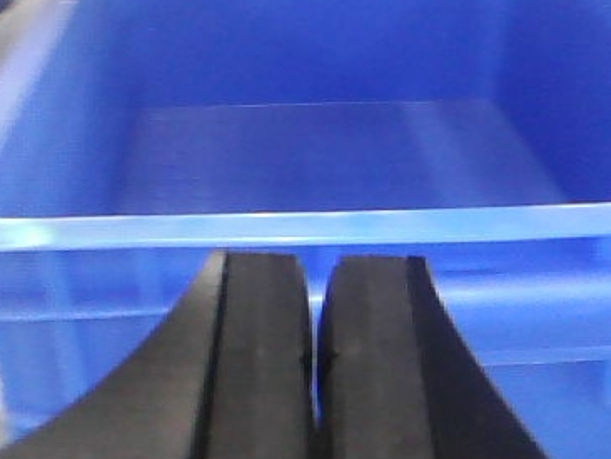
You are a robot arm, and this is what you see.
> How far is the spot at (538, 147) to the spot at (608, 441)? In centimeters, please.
32 cm
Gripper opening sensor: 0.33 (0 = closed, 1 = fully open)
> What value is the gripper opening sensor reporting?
It reads 0.33.
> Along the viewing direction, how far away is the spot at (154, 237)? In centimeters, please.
23 cm
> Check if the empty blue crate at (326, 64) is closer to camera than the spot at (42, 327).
no
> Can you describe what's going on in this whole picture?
A blue, plastic-looking container with a raised rim fills most of the view, and no objects can be seen inside the part that's visible. Two dark gripper fingers reach up from the bottom edge, close together in front of it. The image is rather blurry.
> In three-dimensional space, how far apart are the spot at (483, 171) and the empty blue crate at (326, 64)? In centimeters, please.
16 cm
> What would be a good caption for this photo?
Two dark gripper fingers in front of a blue container.
